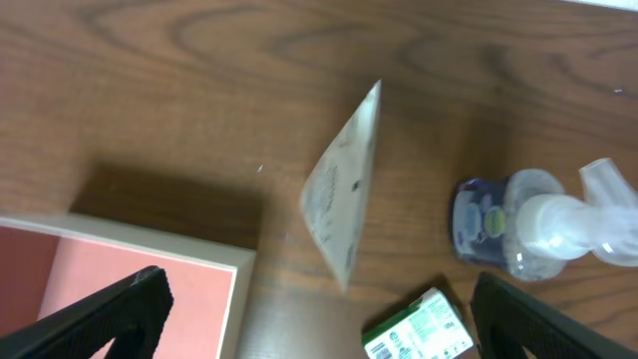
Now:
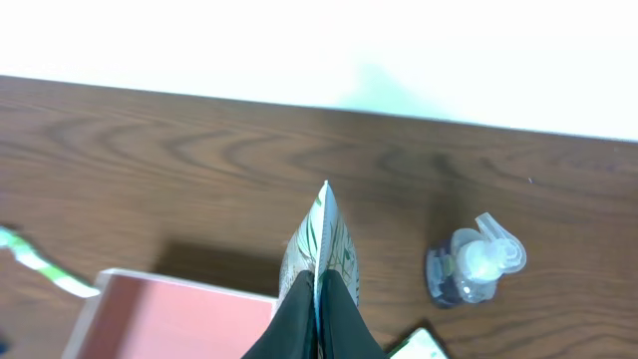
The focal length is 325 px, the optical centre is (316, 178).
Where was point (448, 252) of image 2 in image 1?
[497, 203]
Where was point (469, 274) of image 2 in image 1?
[530, 242]
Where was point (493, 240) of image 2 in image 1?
[607, 207]
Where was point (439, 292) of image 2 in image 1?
[468, 250]
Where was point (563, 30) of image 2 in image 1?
out of view
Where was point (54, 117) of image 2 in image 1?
out of view
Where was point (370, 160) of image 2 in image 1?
[387, 50]
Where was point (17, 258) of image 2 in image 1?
out of view
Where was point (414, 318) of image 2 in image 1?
[426, 274]
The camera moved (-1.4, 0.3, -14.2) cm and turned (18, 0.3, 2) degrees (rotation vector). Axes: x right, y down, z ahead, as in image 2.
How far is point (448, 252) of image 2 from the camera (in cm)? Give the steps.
In image 1: (497, 203)
Lens distortion: small
Without the rotation = (497, 203) rotated by (-18, -0.3, -2) degrees = (511, 305)
Disparity in x = 511 − 448 = 63 px
Pixels from centre = 511 − 316 = 195 px
Depth = (focal length × move right − pixels from centre × move ahead) ÷ disparity = (325 × (-1.4) − 195 × (-14.2)) ÷ 63 = (-455 − (-2769)) ÷ 63 = 2314 ÷ 63 = 36.7 cm
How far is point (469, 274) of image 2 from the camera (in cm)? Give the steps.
In image 1: (530, 242)
Lens distortion: small
Without the rotation = (530, 242) rotated by (-18, -0.3, -2) degrees = (557, 350)
Disparity in x = 557 − 469 = 88 px
Pixels from centre = 557 − 316 = 241 px
Depth = (focal length × move right − pixels from centre × move ahead) ÷ disparity = (325 × (-1.4) − 241 × (-14.2)) ÷ 88 = (-455 − (-3422.2)) ÷ 88 = 2967.2 ÷ 88 = 33.7 cm
